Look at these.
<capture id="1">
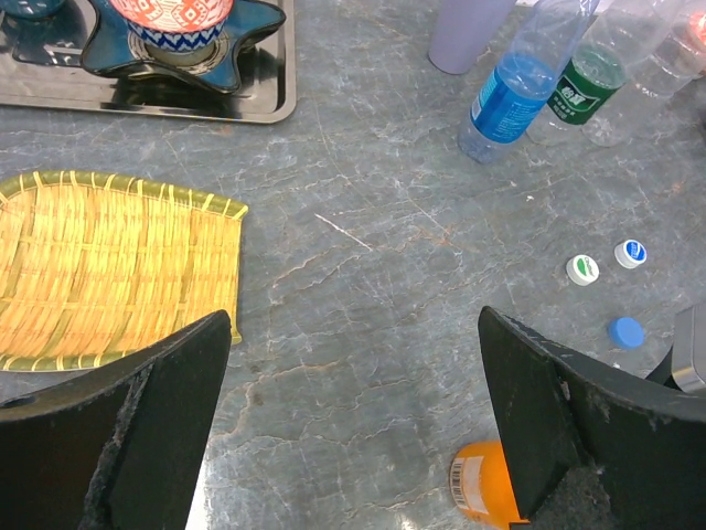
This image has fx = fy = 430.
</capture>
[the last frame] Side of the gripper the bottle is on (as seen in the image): right
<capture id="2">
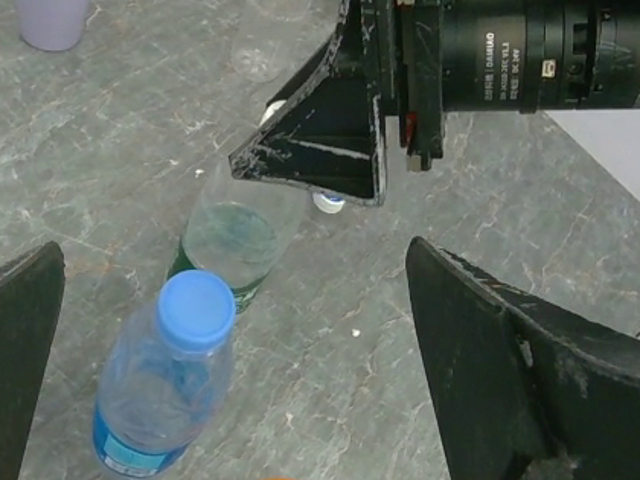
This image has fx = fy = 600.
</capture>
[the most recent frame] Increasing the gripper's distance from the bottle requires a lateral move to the right.
